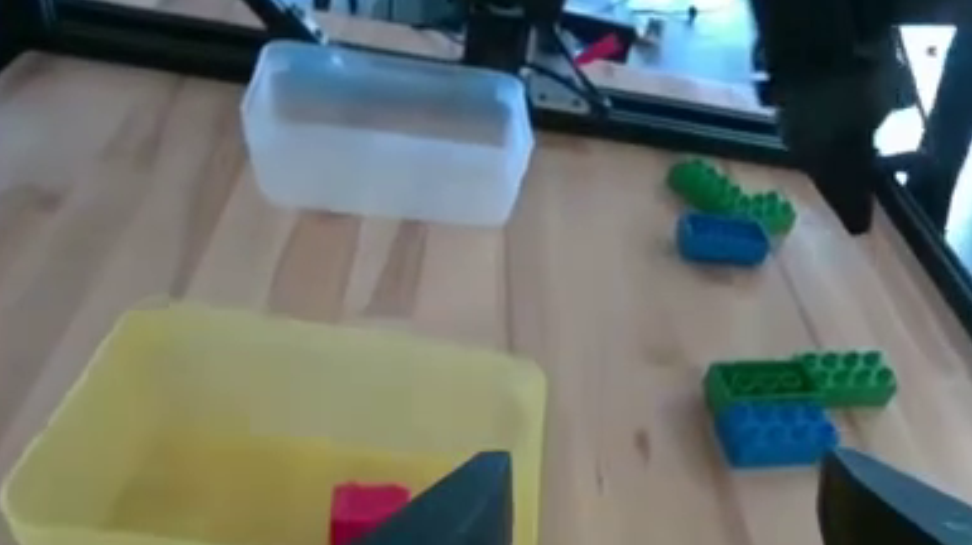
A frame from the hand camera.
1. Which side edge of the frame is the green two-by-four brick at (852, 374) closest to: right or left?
right
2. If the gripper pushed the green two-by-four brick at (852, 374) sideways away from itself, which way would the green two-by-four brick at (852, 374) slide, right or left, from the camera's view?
right
